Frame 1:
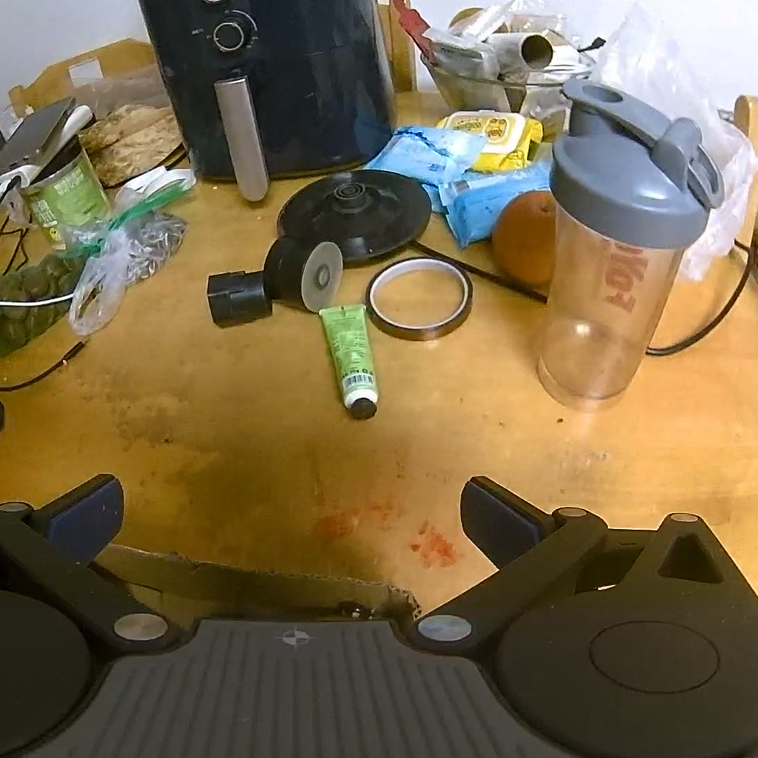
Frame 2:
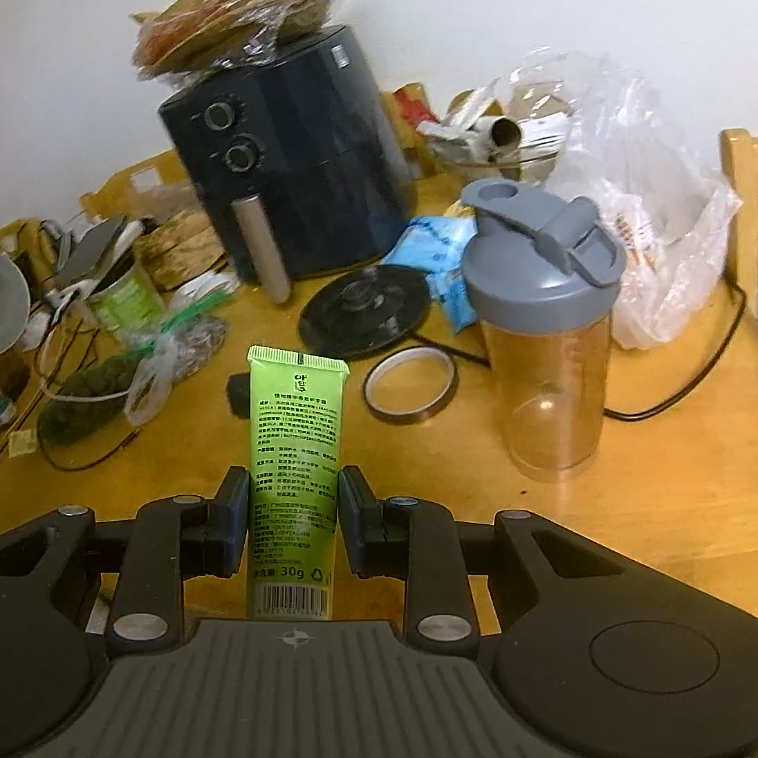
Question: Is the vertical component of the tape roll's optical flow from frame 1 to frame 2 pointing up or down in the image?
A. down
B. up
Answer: A

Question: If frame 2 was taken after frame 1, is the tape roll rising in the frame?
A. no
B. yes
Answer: A

